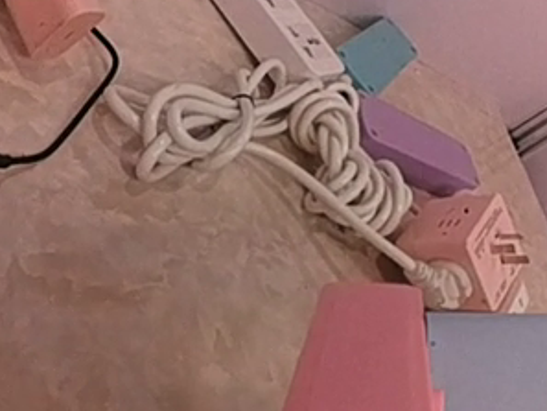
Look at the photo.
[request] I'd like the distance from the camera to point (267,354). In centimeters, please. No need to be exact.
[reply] The depth is 34 cm.
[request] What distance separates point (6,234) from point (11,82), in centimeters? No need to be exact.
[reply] Straight line: 9 cm.
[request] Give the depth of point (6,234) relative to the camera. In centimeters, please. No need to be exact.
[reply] About 27 cm.
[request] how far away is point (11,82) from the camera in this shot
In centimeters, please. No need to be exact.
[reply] Approximately 32 cm.
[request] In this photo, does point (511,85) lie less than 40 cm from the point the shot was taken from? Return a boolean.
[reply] false
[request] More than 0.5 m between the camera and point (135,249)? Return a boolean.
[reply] false
